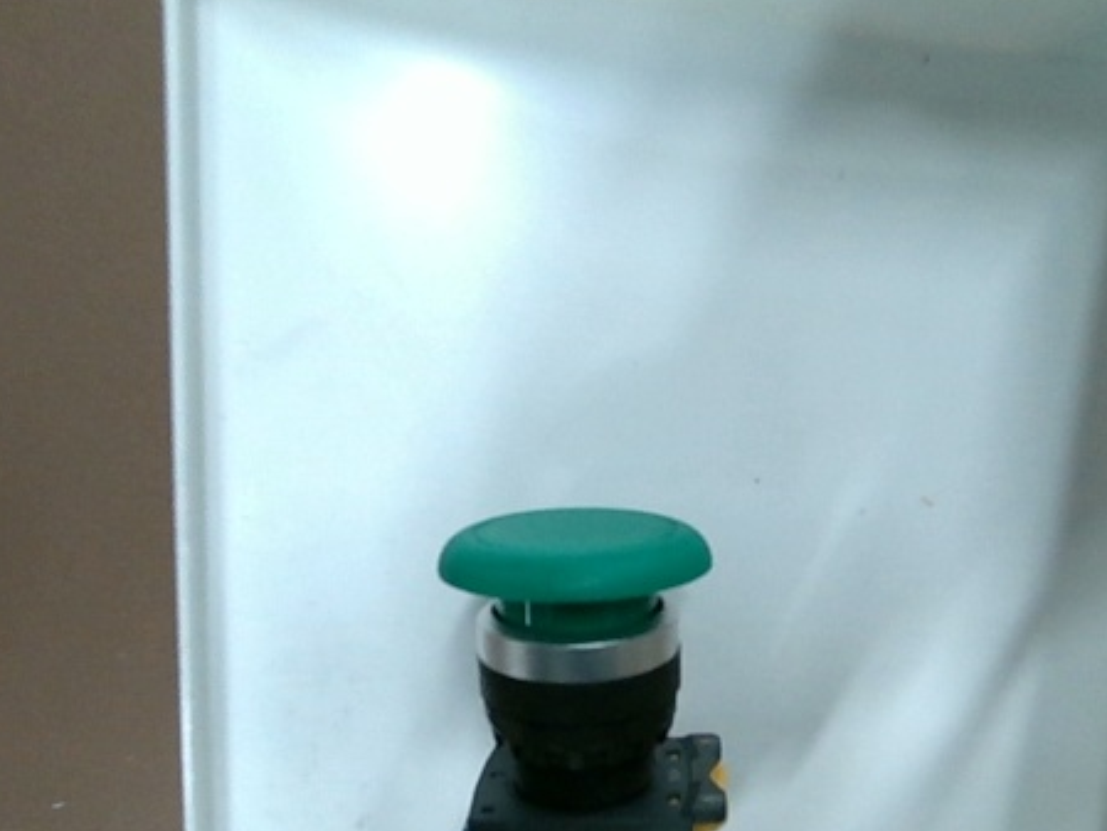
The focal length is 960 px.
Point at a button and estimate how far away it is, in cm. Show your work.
Location: (575, 565)
Edge pixels: (442, 574), (701, 574)
Apparent span = 701 − 442 = 259 px
Real span ≈ 4.0 cm
Depth = focal length × real span / apparent span = 960 × 4.0 / 259 = 14.8 cm
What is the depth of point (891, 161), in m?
0.230
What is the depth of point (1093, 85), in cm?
22.9
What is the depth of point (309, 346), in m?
0.234
